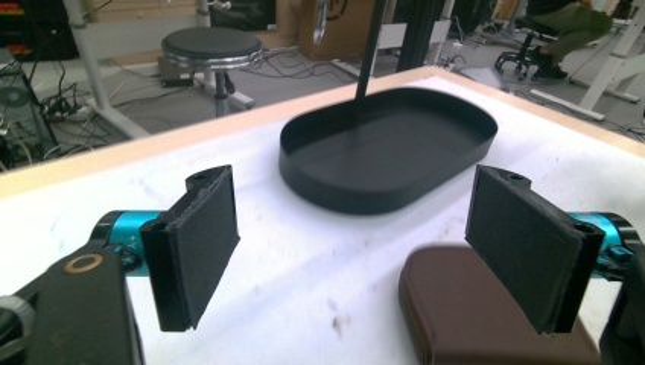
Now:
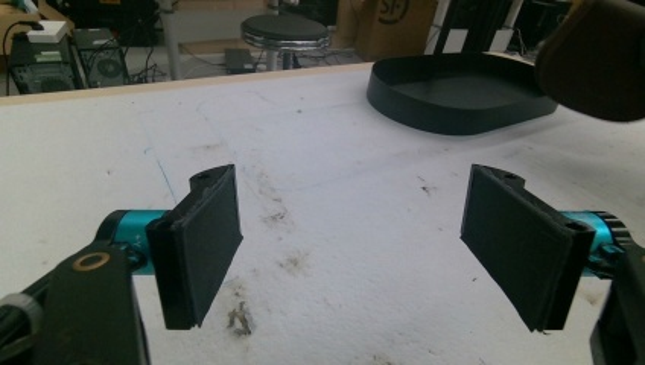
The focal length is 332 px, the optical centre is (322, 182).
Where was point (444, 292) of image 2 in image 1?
out of view
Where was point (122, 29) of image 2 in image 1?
[31, 45]
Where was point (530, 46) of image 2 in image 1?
[468, 32]
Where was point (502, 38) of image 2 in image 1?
[441, 29]
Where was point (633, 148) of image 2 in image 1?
[568, 199]
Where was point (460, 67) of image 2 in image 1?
[391, 105]
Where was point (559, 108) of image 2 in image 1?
[494, 149]
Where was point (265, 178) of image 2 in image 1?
hidden
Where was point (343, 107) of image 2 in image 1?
[253, 190]
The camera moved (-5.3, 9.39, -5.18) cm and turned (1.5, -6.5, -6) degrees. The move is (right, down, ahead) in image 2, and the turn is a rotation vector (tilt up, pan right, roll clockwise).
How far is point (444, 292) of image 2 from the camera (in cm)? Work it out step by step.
In image 1: out of view, so can't triangulate
Depth by eye ≈ 18.3 cm
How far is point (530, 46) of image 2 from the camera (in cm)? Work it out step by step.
In image 1: (468, 32)
Lens distortion: small
Without the rotation = (468, 32) rotated by (-1.5, 6.5, 6) degrees = (529, 52)
Shift in y = 52 − 46 = 6 px, too small to triangulate
Depth by eye ≈ 371.2 cm
